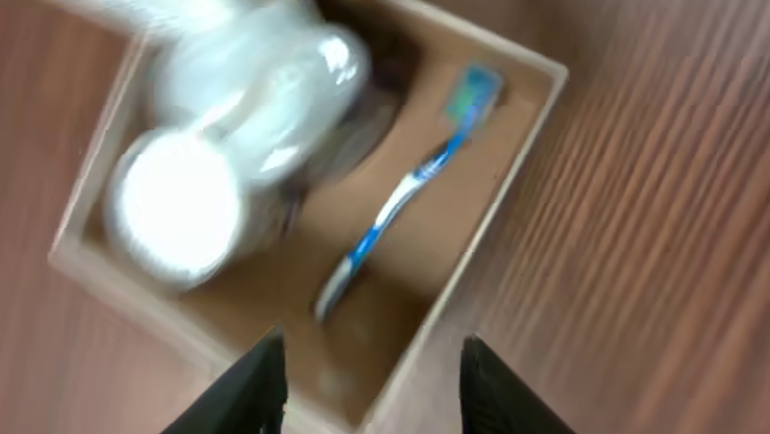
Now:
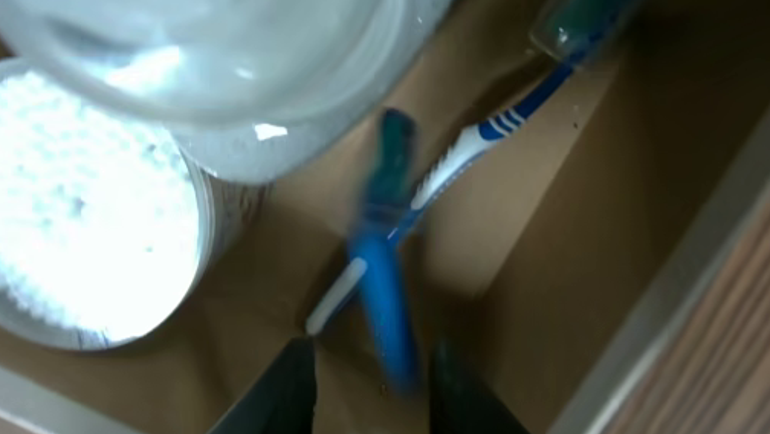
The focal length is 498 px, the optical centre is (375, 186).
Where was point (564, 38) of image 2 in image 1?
[454, 120]
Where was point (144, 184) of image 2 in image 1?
[209, 191]
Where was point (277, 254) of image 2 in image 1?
[296, 260]
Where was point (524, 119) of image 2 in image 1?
[451, 171]
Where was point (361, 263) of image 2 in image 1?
[346, 266]
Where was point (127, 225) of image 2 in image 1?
[199, 213]
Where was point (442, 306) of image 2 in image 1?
[404, 302]
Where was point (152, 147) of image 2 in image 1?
[215, 172]
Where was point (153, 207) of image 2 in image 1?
[213, 204]
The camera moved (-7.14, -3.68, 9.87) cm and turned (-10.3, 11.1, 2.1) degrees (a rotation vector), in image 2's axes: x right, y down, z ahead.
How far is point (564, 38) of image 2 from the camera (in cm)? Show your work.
In image 1: (454, 120)
Lens distortion: small
Without the rotation = (454, 120) rotated by (10.3, -11.1, -2.1) degrees = (354, 26)
Shift in x = 354 - 564 = -210 px
Pixels from centre = 354 - 375 = -21 px
Depth = (focal length · move right - pixels from centre · move ahead) / shift = (498 · (-7.14) - (-21) · 9.87) / (-210) = (-3555.72 - (-207.27)) / (-210) = -3348.45 / (-210) = 15.9 cm
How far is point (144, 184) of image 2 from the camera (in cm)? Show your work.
In image 1: (209, 191)
Lens distortion: small
Without the rotation = (209, 191) rotated by (10.3, -11.1, -2.1) degrees = (88, 105)
Shift in y = 105 - 184 = -79 px
Pixels from centre = 105 - 186 = -81 px
Depth = (focal length · move down - pixels from centre · move ahead) / shift = (498 · (-3.68) - (-81) · 9.87) / (-79) = (-1832.64 - (-799.47)) / (-79) = -1033.17 / (-79) = 13.1 cm
